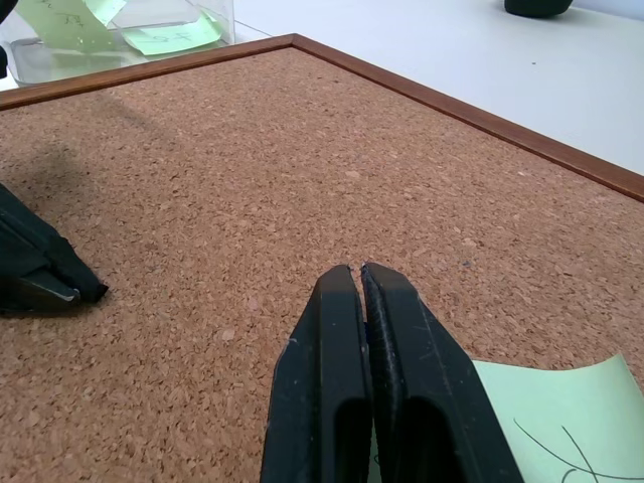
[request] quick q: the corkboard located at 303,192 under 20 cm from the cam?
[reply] yep
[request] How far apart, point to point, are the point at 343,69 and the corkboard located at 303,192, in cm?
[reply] Looks like 14.0 cm.
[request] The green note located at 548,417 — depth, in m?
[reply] Approximately 0.093 m.
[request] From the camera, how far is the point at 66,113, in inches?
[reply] Looks like 7.5 in.
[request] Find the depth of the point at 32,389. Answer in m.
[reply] 0.091 m or so.
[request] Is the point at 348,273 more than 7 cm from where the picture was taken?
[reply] yep
